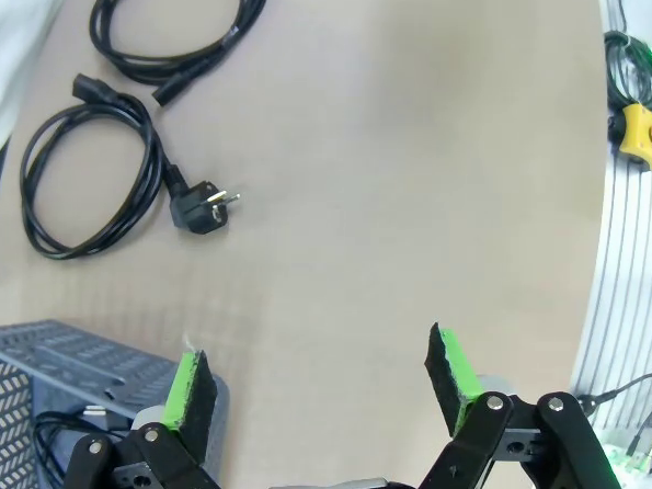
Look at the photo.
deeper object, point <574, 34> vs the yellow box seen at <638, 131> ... The yellow box seen at <638, 131>.
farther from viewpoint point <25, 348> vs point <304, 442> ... Point <304, 442>.
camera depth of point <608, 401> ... 46.2 cm.
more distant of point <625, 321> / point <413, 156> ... Point <625, 321>.
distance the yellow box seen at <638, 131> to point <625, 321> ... 28.0 cm.
